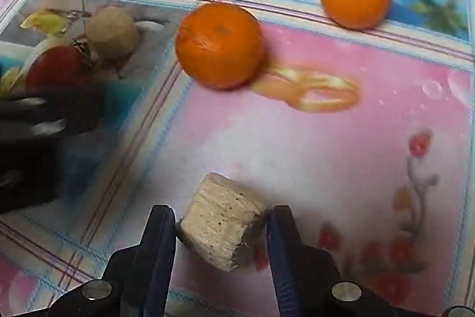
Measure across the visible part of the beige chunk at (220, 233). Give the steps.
Real size: about 2.5 cm
Edges: (205, 262), (245, 187)
Size in the image = sqrt((245 - 205)^2 + (262 - 187)^2) = 85 px
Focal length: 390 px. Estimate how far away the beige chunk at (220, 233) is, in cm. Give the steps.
Depth = focal length * real size / size in the image = 390 * 2.5 / 85 = 11.5 cm
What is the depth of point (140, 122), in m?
0.17
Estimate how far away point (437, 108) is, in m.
0.15
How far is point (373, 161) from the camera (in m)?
0.14
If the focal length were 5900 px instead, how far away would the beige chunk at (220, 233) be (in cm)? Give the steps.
Depth = focal length * real size / size in the image = 5900 * 2.5 / 85 = 173.5 cm
